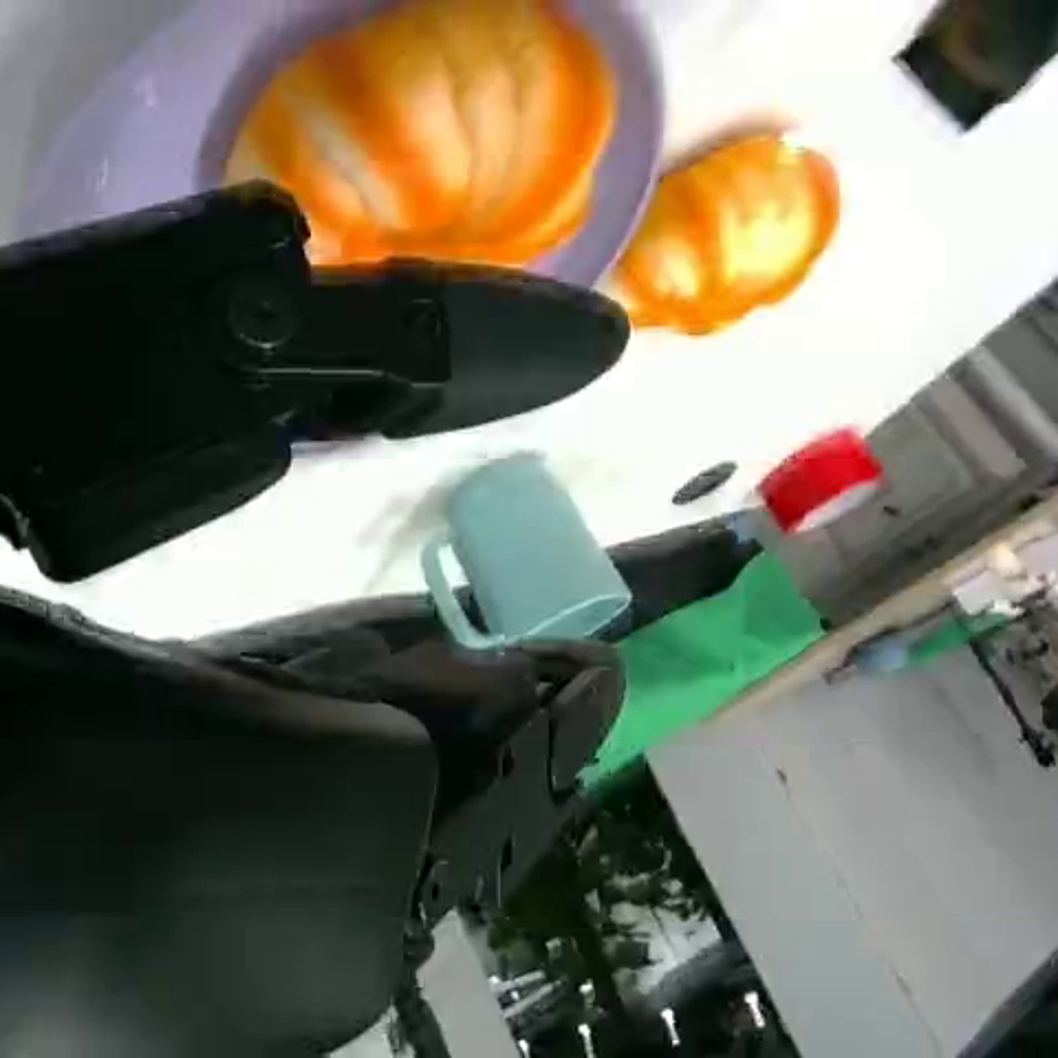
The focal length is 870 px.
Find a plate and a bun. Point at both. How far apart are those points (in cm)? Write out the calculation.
Plate: pixel (122, 133), depth ~ 19.9 cm
Bun: pixel (433, 109), depth ~ 20.2 cm
Offset across the image ~ 7.2 cm
Depth offset = 20.2 - 19.9 = 0.3 cm
Straight-line distance = sqrt(offset across the image**2 + depth offset**2) = sqrt(7.2**2 + 0.3**2) = 7.2 cm
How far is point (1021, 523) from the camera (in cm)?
142.8
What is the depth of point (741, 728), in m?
2.316
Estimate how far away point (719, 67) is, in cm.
27.5
